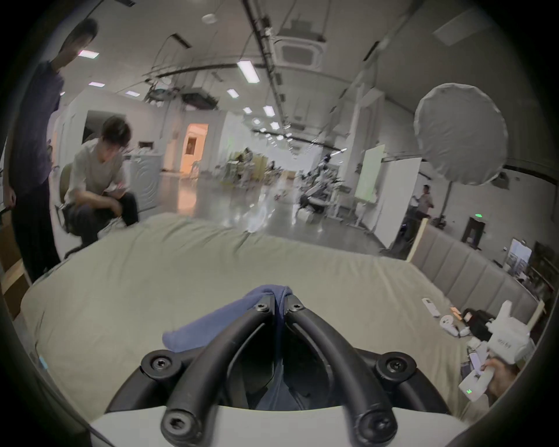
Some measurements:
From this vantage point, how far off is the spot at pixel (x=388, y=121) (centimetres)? It's about 491.4 cm away.
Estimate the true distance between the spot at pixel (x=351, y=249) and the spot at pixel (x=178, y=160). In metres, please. Close to 7.261 m.
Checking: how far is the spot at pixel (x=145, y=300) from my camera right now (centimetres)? It's roughly 36.0 cm from the lens.
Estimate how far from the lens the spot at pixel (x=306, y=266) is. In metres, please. Its depth is about 0.797 m.
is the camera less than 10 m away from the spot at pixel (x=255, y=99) yes
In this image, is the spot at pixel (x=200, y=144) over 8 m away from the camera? no
